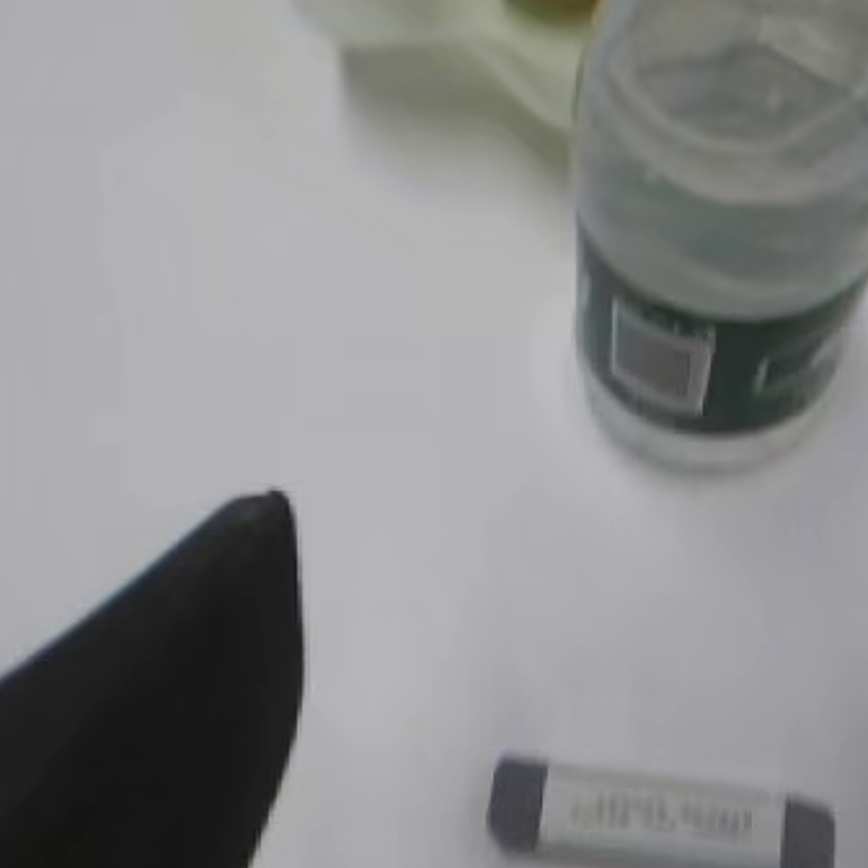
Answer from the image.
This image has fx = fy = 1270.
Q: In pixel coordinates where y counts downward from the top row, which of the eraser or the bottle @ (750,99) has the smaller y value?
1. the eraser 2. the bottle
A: 2. the bottle
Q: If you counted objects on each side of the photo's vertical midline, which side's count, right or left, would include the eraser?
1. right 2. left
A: 1. right
